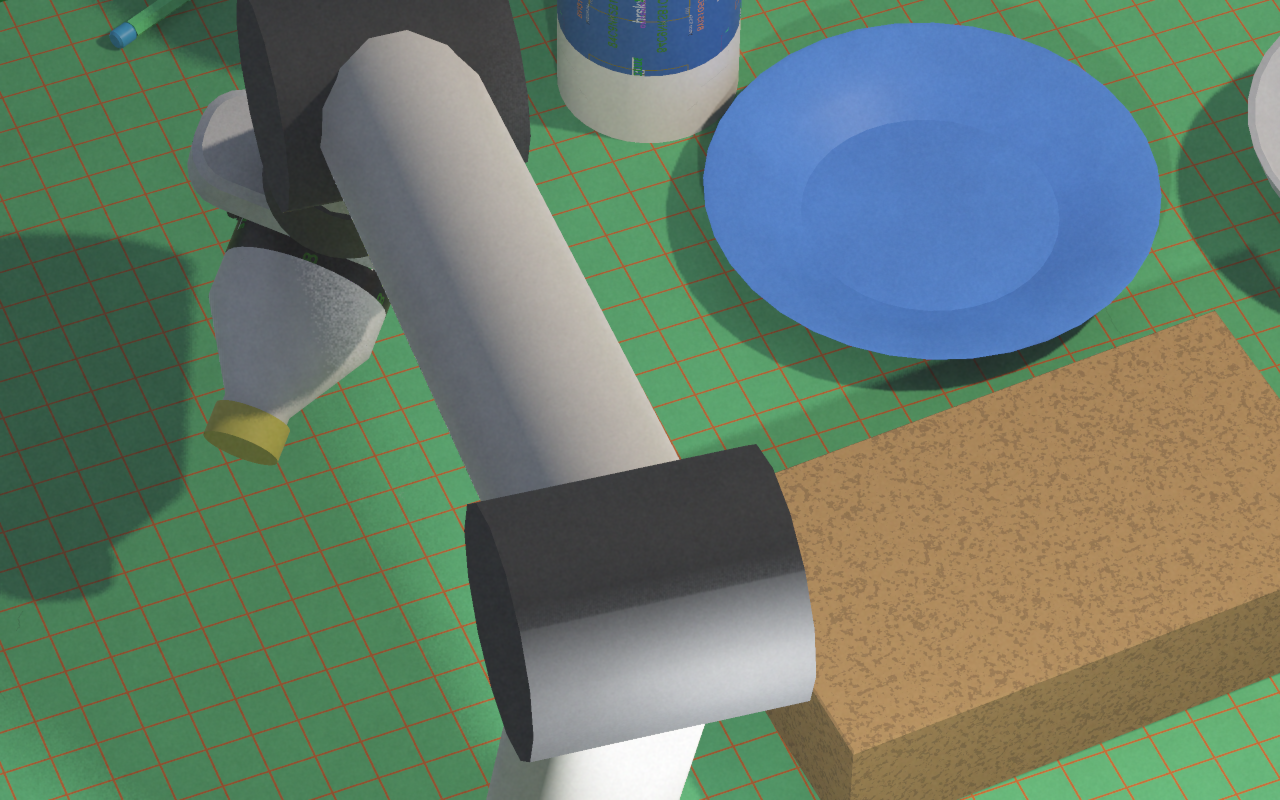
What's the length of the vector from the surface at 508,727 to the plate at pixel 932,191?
around 70 centimetres
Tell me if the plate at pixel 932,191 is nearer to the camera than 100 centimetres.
nope
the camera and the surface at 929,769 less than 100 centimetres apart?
nope
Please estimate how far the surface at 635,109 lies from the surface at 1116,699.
around 36 centimetres
